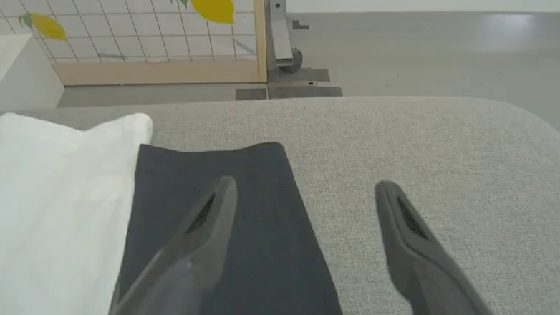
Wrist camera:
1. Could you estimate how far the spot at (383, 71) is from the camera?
It's about 888 mm away.
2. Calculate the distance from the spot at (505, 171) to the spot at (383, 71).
Estimated: 678 mm.
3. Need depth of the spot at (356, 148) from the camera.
Close to 267 mm.
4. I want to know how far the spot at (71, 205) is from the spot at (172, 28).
About 605 mm, straight-line.
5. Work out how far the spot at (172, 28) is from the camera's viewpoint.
742 mm or so.
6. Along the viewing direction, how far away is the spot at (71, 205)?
That's 224 mm.
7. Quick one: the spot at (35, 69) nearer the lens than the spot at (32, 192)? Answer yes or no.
no
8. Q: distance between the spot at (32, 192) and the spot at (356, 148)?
Just about 222 mm.
